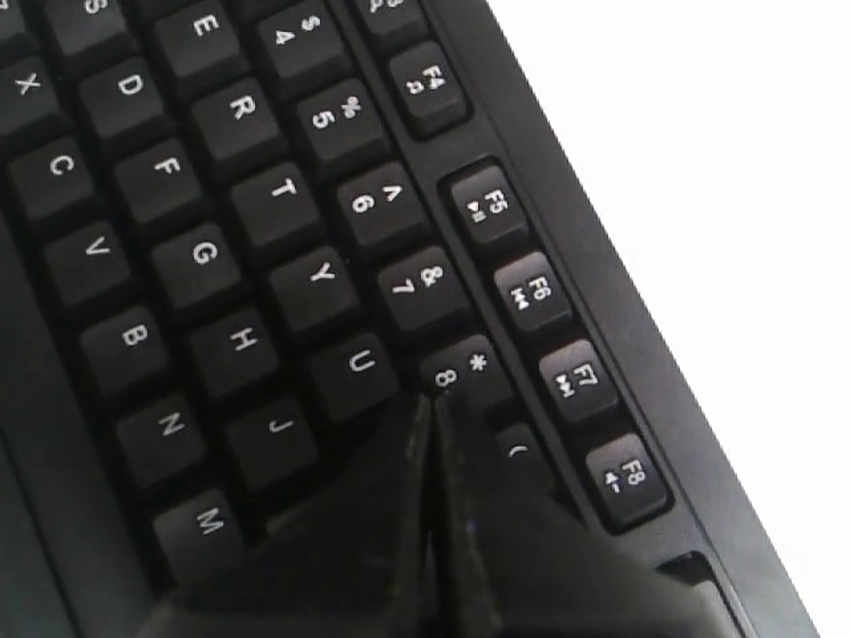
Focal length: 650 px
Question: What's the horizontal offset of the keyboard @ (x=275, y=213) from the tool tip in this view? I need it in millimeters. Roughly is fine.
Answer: 31 millimetres to the left or so.

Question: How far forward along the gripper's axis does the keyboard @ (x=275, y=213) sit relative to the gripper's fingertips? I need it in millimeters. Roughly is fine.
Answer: 27 millimetres.

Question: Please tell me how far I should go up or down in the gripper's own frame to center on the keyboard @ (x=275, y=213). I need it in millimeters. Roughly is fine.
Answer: Go 43 millimetres up.

